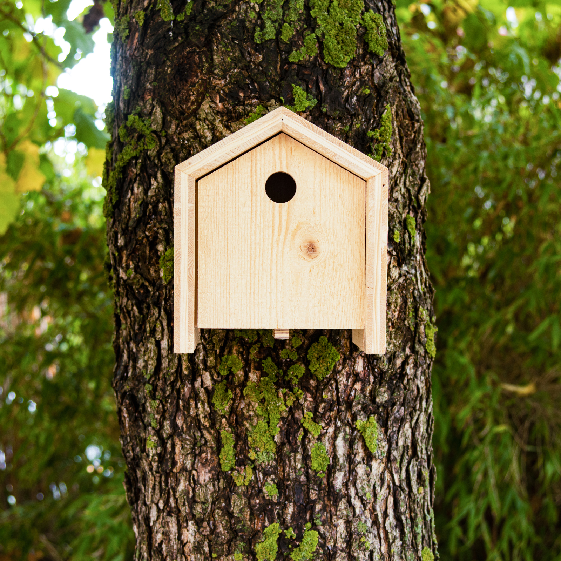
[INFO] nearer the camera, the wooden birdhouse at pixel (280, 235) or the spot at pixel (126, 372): wooden birdhouse at pixel (280, 235)
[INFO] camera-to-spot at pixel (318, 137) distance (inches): 23.2
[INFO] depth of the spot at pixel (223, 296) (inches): 23.9
